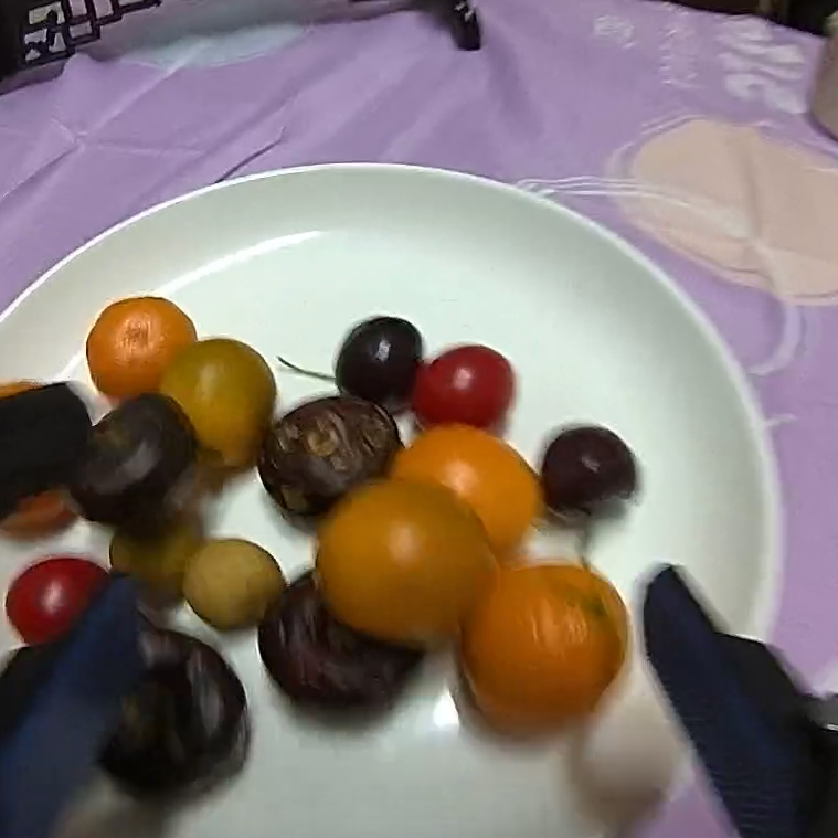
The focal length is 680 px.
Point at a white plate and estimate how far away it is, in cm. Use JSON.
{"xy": [407, 829], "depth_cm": 13.6}
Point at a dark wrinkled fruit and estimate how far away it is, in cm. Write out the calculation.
Location: (328, 445)
Edges: (265, 489), (385, 410)
Apparent span = √((385 − 265)² + (489 − 410)²) = 144 px
Real span ≈ 4.0 cm
Distance from the camera = focal length × real span ÷ apparent span = 680 × 4.0 ÷ 144 = 18.9 cm
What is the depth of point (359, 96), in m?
0.375
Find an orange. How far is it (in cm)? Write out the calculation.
Location: (402, 565)
Edges: (331, 513), (472, 608)
Apparent span = √((472 − 331)² + (608 − 513)²) = 170 px
Real span ≈ 3.7 cm
Distance from the camera = focal length × real span ÷ apparent span = 680 × 3.7 ÷ 170 = 14.8 cm
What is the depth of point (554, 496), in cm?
17.5
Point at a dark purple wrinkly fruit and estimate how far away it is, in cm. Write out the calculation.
Location: (383, 351)
Edges: (367, 399), (392, 317)
Apparent span = √((392 − 367)² + (399 − 317)²) = 86 px
Real span ≈ 2.6 cm
Distance from the camera = focal length × real span ÷ apparent span = 680 × 2.6 ÷ 86 = 20.6 cm
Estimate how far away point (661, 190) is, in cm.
30.5
